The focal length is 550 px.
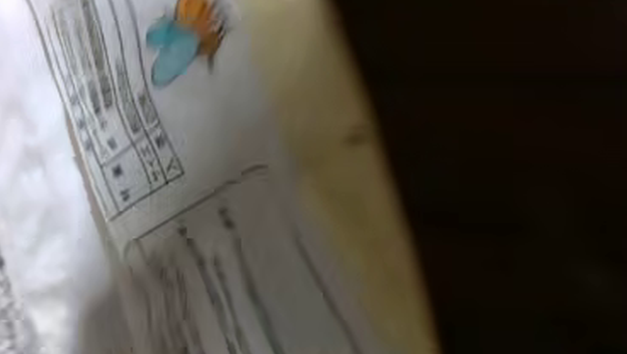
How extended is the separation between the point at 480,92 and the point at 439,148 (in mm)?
14

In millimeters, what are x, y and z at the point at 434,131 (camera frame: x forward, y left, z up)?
(122, -26, 10)

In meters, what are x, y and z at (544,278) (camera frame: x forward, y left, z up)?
(0.118, -0.049, -0.022)

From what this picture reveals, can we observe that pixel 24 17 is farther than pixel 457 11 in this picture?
Yes

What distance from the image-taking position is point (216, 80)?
0.410 feet

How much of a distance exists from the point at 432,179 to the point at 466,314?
0.031m

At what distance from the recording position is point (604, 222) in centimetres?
11.3

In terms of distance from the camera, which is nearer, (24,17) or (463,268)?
(463,268)

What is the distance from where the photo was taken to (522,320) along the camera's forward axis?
0.120 m

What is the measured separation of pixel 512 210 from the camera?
0.119 meters

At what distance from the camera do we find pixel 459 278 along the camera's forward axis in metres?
0.123

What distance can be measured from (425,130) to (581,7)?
1.49 inches

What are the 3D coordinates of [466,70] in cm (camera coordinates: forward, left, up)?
(11.9, -3.2, 2.2)

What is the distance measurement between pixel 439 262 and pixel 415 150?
2.6 centimetres

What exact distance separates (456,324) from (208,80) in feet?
0.258

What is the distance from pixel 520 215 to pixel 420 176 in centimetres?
2.3

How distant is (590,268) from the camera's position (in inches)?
4.52

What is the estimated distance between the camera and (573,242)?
4.54 inches

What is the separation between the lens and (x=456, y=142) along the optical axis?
121 mm

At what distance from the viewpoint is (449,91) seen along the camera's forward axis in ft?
0.396

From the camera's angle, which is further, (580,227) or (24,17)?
(24,17)
